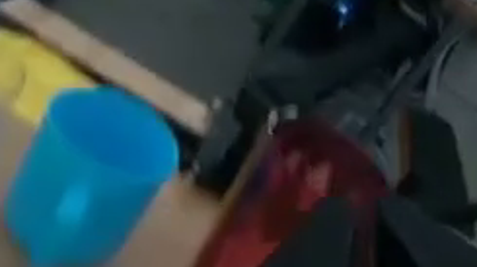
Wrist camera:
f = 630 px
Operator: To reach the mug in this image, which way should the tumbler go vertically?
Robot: Up
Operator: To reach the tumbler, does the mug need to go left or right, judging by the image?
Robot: Right
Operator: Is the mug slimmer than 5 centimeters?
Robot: No
